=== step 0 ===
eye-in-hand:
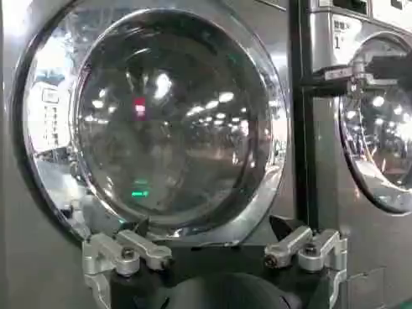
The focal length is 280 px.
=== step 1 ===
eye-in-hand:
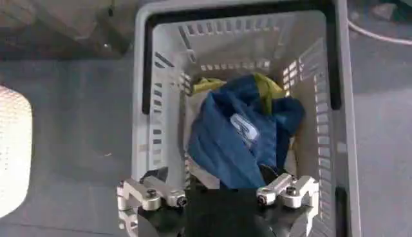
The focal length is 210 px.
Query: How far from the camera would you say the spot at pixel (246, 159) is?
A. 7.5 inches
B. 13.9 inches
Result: B. 13.9 inches
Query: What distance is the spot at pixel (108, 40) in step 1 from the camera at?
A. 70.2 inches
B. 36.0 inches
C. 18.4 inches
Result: C. 18.4 inches
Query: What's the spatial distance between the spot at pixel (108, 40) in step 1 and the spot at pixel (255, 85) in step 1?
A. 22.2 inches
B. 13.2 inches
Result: B. 13.2 inches
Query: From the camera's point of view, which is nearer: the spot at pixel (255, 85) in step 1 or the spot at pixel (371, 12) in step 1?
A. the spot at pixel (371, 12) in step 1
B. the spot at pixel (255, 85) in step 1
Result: B. the spot at pixel (255, 85) in step 1
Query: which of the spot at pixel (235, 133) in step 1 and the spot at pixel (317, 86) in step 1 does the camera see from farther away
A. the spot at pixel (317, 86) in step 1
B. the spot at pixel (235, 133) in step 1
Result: B. the spot at pixel (235, 133) in step 1
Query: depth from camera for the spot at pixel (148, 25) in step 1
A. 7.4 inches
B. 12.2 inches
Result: B. 12.2 inches
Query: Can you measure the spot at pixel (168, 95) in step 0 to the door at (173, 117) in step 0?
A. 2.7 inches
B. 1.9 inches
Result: B. 1.9 inches
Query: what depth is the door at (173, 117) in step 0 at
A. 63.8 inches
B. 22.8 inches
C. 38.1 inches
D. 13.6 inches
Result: B. 22.8 inches
